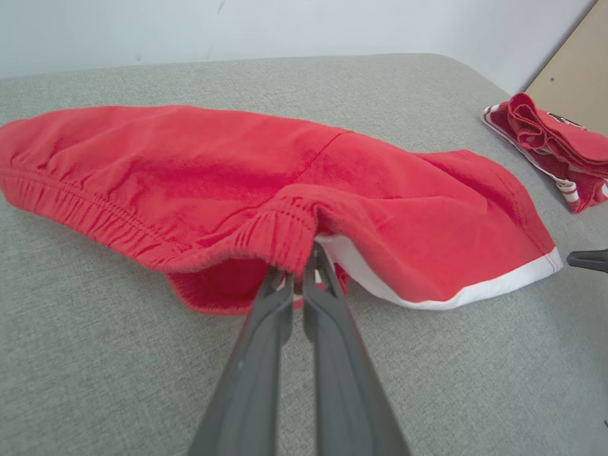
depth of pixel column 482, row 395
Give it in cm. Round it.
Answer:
Looks like 18cm.
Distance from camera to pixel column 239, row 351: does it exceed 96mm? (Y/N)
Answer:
N.
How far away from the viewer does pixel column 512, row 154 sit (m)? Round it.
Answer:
It's roughly 0.34m from the lens.
